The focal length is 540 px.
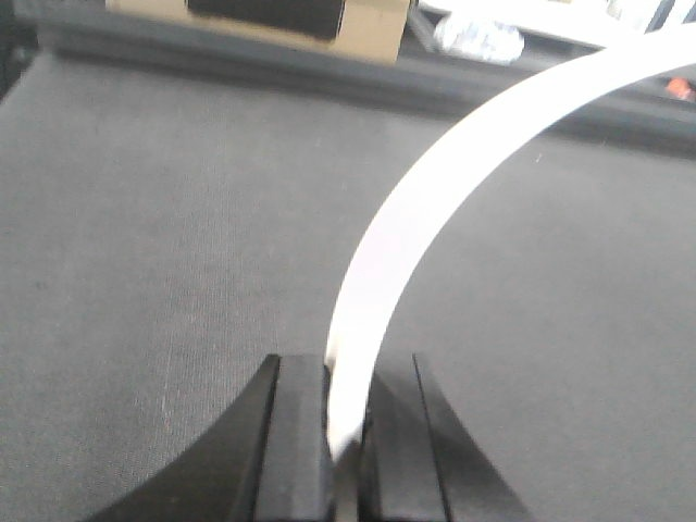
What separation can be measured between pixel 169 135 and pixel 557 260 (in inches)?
20.60

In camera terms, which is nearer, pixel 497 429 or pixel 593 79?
pixel 593 79

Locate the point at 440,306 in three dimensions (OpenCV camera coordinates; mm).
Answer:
(108, 70, 550)

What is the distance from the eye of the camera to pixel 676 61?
103 millimetres

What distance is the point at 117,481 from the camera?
0.341 meters

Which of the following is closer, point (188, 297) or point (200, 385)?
point (200, 385)

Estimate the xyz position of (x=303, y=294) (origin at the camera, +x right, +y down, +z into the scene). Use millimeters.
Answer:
(-31, 54, 516)

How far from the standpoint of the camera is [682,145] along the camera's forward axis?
108.0 centimetres

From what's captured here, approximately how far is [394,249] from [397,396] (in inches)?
1.06

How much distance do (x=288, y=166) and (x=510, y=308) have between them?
0.331 metres

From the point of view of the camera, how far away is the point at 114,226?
53.5cm

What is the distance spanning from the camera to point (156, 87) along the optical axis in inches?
31.58

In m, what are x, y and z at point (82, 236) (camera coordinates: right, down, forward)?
(-0.242, -0.001, 0.514)

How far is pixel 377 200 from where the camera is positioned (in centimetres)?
69.3

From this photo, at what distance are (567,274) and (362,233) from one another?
0.257 meters

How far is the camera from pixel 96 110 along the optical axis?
0.712m

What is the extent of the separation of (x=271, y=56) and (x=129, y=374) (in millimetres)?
599

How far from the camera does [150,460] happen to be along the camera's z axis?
356 millimetres

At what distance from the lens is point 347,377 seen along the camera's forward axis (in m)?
0.102

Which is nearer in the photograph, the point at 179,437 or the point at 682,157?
the point at 179,437

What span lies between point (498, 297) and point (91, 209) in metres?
0.438

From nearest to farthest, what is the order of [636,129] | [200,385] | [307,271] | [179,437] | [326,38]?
[179,437] < [200,385] < [307,271] < [326,38] < [636,129]

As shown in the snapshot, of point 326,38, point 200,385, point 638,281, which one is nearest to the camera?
point 200,385
